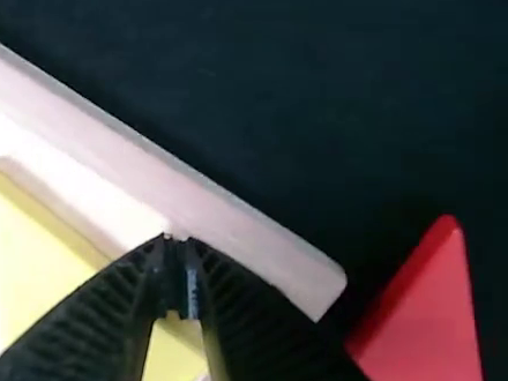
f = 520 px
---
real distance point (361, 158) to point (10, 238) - 3.3 inches
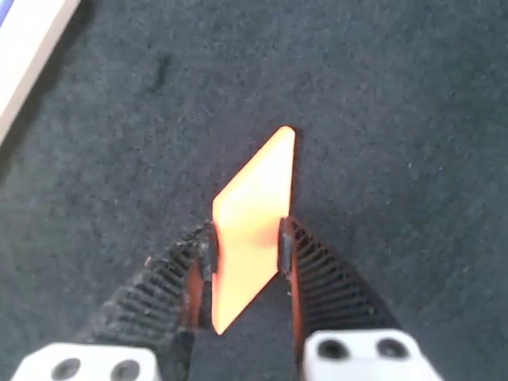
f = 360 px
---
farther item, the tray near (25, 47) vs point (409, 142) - Point (409, 142)
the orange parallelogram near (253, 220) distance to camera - 4.8 inches
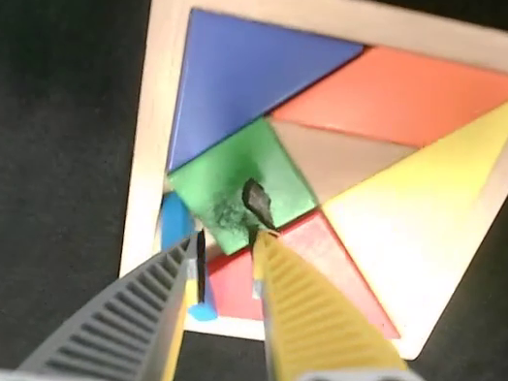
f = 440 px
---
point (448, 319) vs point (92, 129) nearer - Point (92, 129)
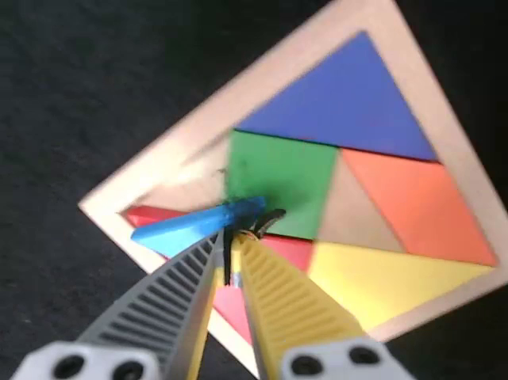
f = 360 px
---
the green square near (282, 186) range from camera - 4.7 inches
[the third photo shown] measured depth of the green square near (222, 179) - 5.3 inches
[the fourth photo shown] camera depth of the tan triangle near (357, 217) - 4.9 inches
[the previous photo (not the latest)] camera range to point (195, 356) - 7.1 inches
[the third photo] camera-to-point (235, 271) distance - 5.9 inches
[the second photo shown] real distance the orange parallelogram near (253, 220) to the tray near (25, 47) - 3.3 inches
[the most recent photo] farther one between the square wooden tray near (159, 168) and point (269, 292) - The square wooden tray near (159, 168)
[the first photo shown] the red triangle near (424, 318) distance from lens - 4.9 inches
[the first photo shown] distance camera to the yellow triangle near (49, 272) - 4.9 inches
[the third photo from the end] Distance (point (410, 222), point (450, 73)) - 2.1 inches
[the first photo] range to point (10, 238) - 4.8 inches
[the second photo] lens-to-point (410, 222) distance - 5.3 inches
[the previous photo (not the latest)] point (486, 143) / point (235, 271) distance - 3.4 inches
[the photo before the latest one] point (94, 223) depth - 5.8 inches
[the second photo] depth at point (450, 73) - 4.7 inches
